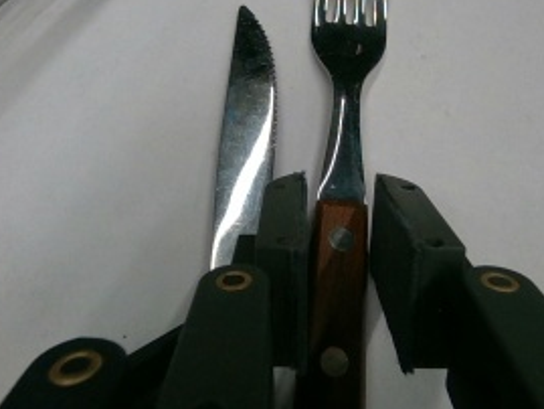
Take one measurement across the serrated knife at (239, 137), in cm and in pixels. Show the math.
Physical size ≈ 1.5 cm
Edge pixels: (221, 135), (274, 141)
Size in the image = sqrt((274 - 221)^2 + (141 - 135)^2) = 53 px
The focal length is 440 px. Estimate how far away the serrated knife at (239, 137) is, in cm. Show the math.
Depth = focal length * physical size / size in the image = 440 * 1.5 / 53 = 12.5 cm
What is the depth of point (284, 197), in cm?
9.0
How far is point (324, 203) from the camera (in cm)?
9.5
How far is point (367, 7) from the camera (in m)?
0.146
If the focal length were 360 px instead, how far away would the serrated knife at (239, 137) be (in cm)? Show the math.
Depth = focal length * physical size / size in the image = 360 * 1.5 / 53 = 10.2 cm
